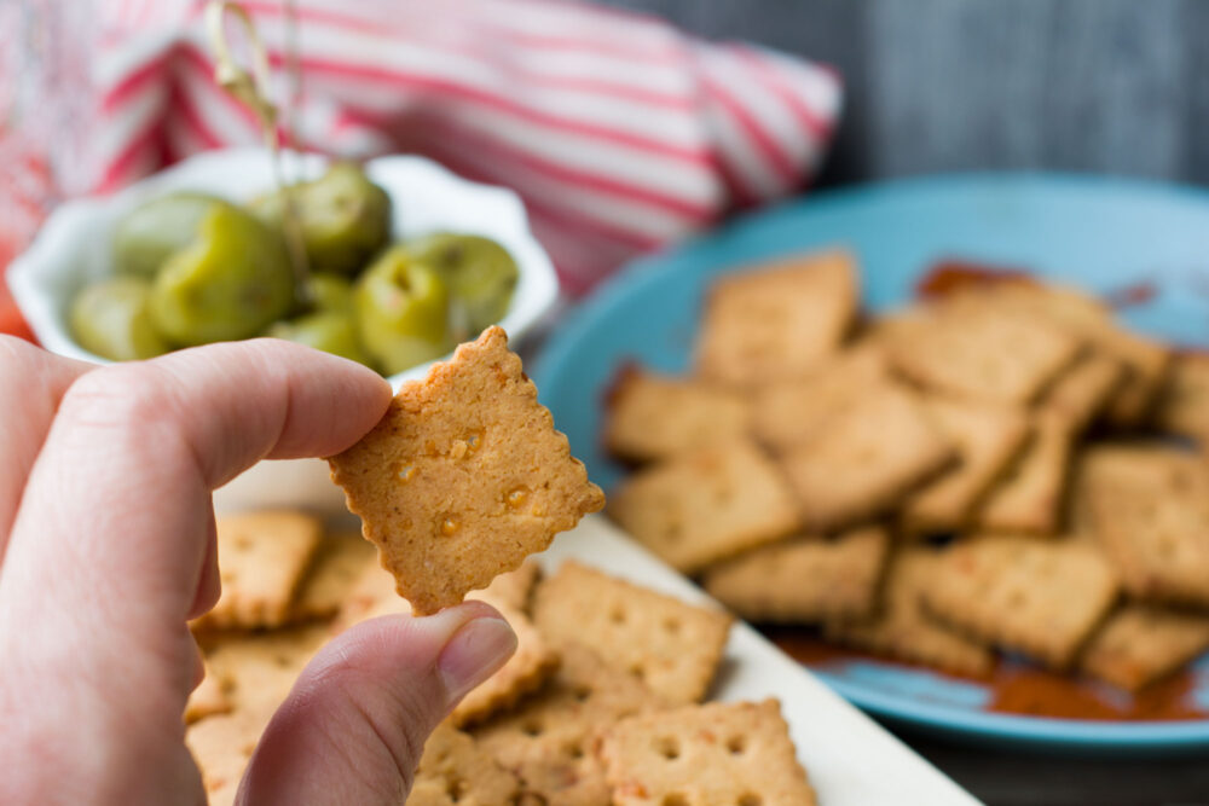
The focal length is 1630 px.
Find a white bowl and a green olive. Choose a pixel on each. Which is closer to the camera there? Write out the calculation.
White bowl: pixel (249, 178), depth: about 39.0 cm
Green olive: pixel (223, 280), depth: about 33.4 cm
Depths: 33.4 < 39.0
Closer to the camera: green olive
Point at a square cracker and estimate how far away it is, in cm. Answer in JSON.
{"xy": [464, 476], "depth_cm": 25.6}
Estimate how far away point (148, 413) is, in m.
0.216
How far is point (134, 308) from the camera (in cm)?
33.9
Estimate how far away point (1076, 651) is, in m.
0.358
